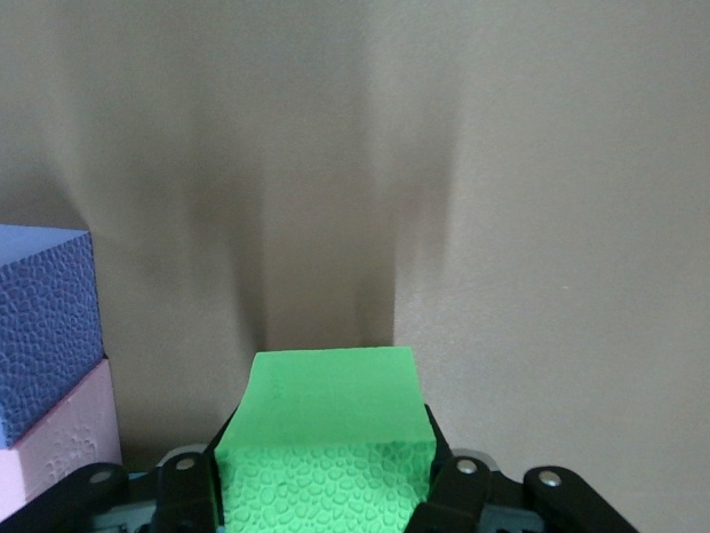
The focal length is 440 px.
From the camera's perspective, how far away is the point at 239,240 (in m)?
0.185

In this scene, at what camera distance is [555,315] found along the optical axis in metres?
0.197

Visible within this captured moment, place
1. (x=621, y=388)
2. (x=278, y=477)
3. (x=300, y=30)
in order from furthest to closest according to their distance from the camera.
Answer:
1. (x=621, y=388)
2. (x=300, y=30)
3. (x=278, y=477)

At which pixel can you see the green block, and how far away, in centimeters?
(325, 439), 11.6 centimeters

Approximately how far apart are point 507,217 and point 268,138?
102 millimetres

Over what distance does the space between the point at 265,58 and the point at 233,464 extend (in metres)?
0.137

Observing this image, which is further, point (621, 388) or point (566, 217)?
point (621, 388)

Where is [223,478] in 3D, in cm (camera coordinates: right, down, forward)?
(-3.5, 5.7, 11.9)

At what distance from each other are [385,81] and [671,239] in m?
0.139

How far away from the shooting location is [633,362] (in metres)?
0.205

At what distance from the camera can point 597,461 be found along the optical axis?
22.3 centimetres

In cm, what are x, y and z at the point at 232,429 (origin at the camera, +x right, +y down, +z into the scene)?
(-3.4, 4.6, 12.4)

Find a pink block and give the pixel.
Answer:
(50, 439)

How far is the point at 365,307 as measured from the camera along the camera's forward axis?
19.4 cm

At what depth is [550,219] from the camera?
0.183 metres

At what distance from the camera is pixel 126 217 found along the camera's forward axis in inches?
7.14

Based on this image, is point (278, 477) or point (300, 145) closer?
point (278, 477)

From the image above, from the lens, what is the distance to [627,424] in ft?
0.708

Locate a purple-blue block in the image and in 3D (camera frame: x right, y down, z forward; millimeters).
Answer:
(39, 325), at (-112, 21, 157)

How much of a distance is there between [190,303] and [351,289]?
70mm
